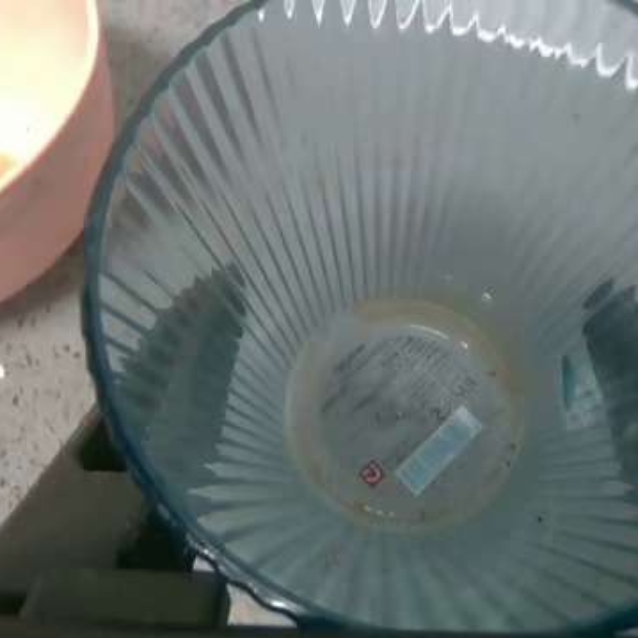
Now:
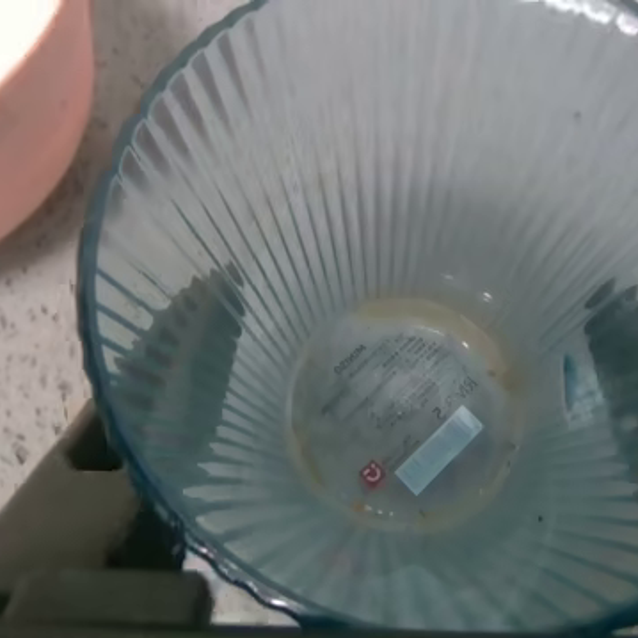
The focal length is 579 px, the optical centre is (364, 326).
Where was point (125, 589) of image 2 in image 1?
on the gripper
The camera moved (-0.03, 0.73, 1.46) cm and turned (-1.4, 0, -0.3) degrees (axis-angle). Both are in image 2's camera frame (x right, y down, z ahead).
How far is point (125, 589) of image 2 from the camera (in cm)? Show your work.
In image 1: it moves with the camera, so can't triangulate
Depth ≈ 6.3 cm
